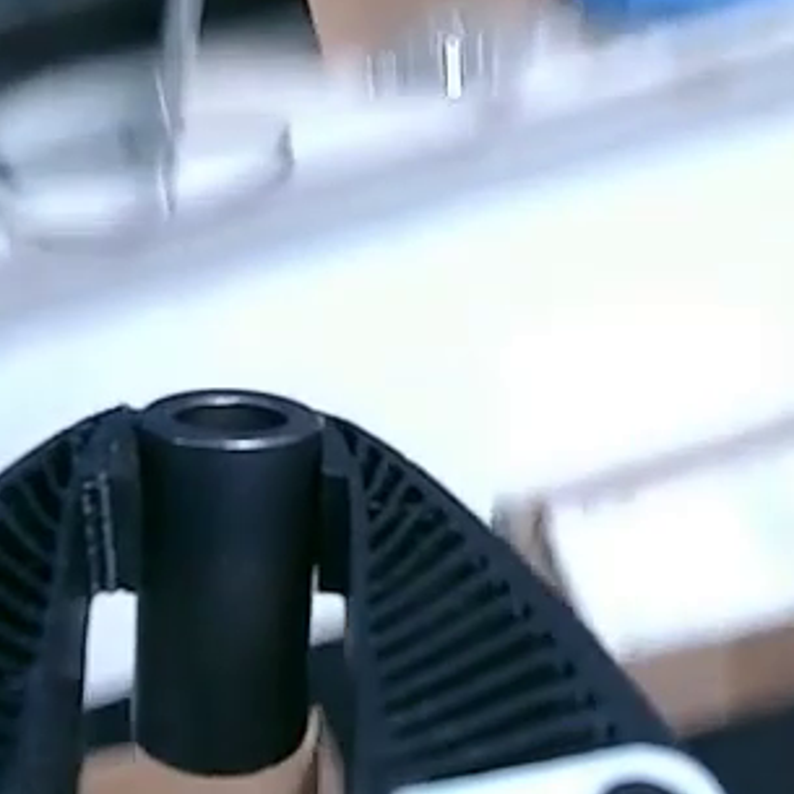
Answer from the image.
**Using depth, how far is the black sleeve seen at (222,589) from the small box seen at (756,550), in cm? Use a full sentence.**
From the black sleeve seen at (222,589) to the small box seen at (756,550) it is 48.0cm.

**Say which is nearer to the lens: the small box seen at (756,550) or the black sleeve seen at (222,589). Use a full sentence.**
From the camera's viewpoint, the closer of the small box seen at (756,550) and the black sleeve seen at (222,589) is the black sleeve.

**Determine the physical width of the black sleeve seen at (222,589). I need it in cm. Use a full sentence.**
Side to side, the width of the black sleeve seen at (222,589) is about 1.9cm.

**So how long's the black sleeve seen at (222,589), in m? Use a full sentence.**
The estimate for the length of the black sleeve seen at (222,589) is 0.041m.

